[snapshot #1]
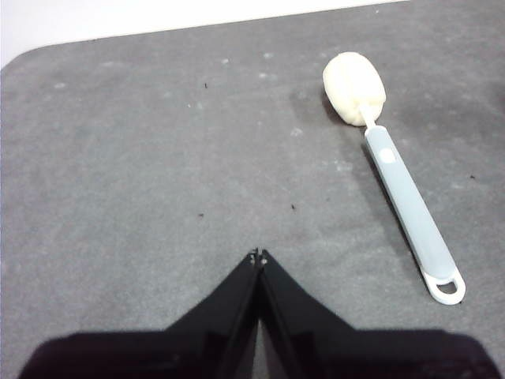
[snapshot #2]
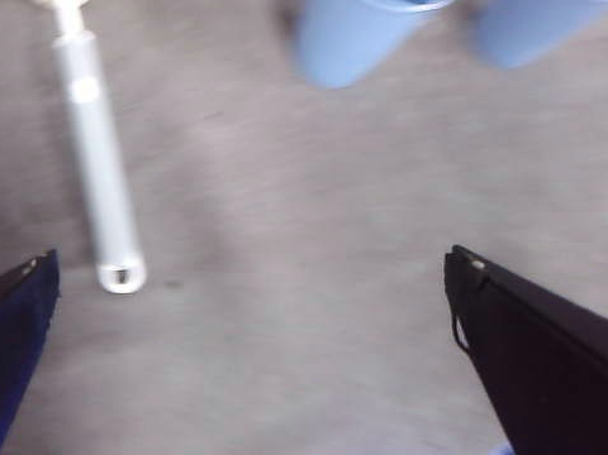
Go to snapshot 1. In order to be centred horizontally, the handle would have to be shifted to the left.
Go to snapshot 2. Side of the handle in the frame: left.
